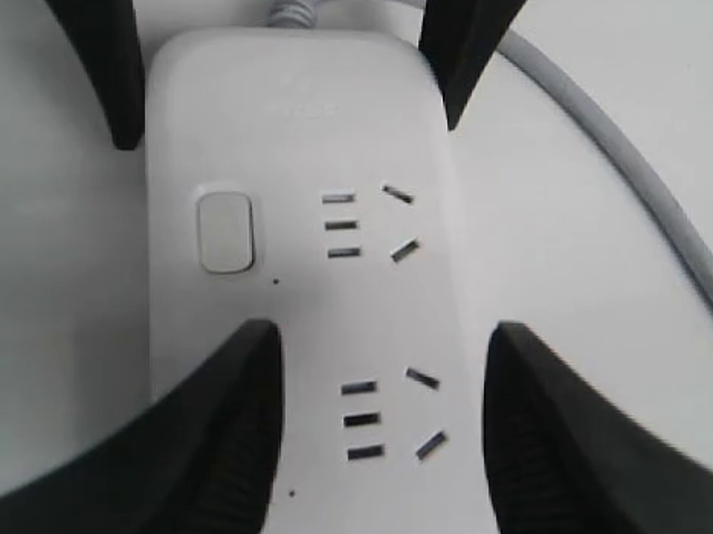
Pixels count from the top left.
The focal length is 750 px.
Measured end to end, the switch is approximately 0.7in.
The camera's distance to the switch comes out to 6.3in.
